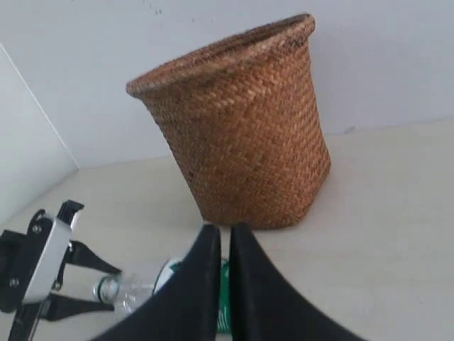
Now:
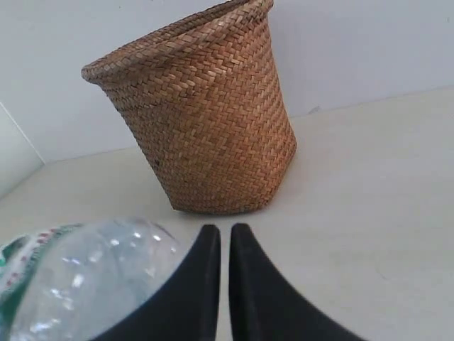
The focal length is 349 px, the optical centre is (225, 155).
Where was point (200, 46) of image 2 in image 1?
[242, 67]
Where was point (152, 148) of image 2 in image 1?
[187, 161]
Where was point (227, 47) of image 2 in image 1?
[268, 69]
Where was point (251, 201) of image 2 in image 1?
[283, 217]
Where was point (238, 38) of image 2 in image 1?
[279, 60]
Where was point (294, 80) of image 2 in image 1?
[328, 98]
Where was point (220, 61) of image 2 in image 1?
[261, 81]
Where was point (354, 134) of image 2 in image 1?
[389, 155]
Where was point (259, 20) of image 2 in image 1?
[300, 43]
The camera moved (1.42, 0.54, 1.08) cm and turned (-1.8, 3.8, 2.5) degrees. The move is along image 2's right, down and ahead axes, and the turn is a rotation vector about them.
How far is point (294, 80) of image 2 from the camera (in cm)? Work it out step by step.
In image 1: (328, 98)
Lens distortion: small
Corrected for the turn = (328, 98) rotated by (1.8, -3.8, -2.5) degrees = (301, 84)
Parallax in x = 301 − 294 = 7 px, too small to triangulate
Depth ≈ 60.5 cm
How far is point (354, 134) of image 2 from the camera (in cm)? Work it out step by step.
In image 1: (389, 155)
Lens distortion: small
Corrected for the turn = (389, 155) rotated by (1.8, -3.8, -2.5) degrees = (361, 138)
Parallax in x = 361 − 354 = 7 px, too small to triangulate
Depth ≈ 51.4 cm
